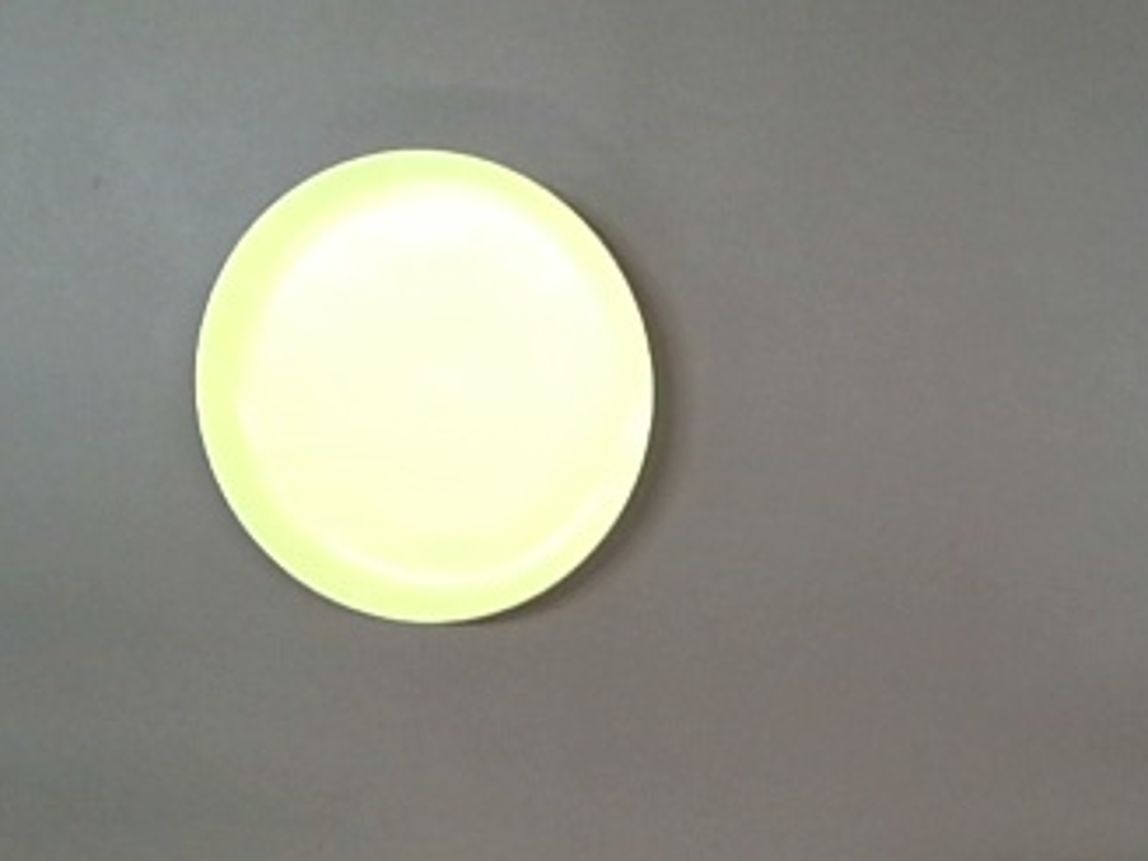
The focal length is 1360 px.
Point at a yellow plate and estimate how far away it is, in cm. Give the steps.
Location: (425, 369)
Endpoints: (259, 220), (590, 552)
Size in pixels = √((590 - 259)² + (552 - 220)²) = 469 px
Physical size ≈ 18.9 cm
Distance from the camera = focal length × physical size / size in pixels = 1360 × 18.9 / 469 = 54.8 cm
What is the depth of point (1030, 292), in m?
0.530
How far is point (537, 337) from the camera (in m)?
0.547
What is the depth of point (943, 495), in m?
0.544
